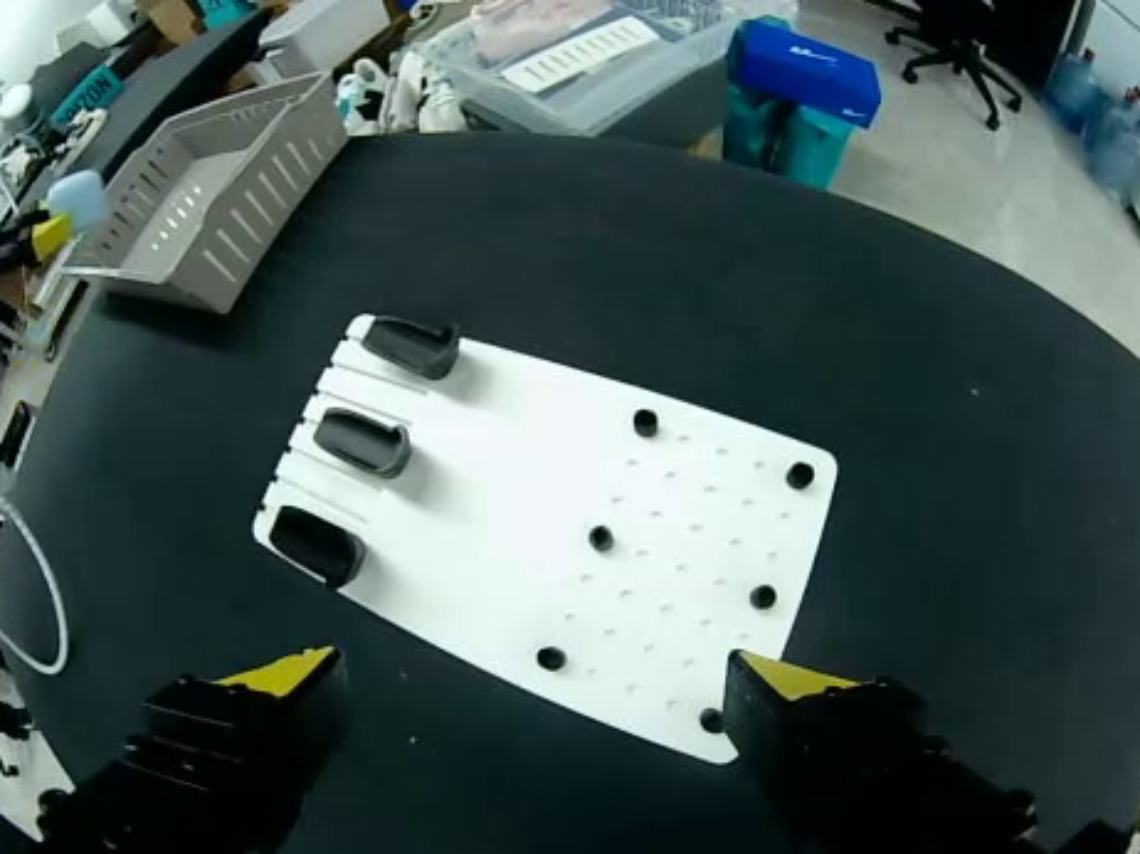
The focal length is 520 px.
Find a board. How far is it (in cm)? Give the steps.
Location: (576, 499)
Opposite edges: (487, 671), (596, 375)
Size in pixels = √((596 - 487)² + (671 - 375)²) = 315 px
True size ≈ 16.0 cm
Depth = focal length × true size / size in pixels = 520 × 16.0 / 315 = 26.4 cm
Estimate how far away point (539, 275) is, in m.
0.305
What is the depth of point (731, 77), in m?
0.874
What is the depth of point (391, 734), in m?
0.243
